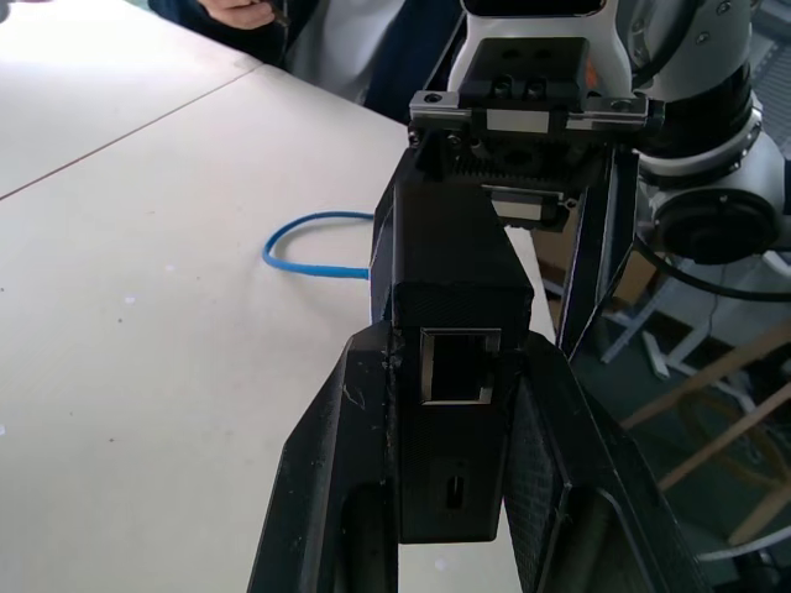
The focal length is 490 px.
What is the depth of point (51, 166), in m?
0.339
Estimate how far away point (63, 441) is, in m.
0.203
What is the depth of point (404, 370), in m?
0.078
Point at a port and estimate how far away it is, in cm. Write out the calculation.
Position in the image: (457, 357)
Opposite edges: (422, 366), (493, 366)
Apparent span = 493 - 422 = 71 px
Real span ≈ 1.1 cm
Distance = focal length × real span / apparent span = 490 × 1.1 / 71 = 7.6 cm
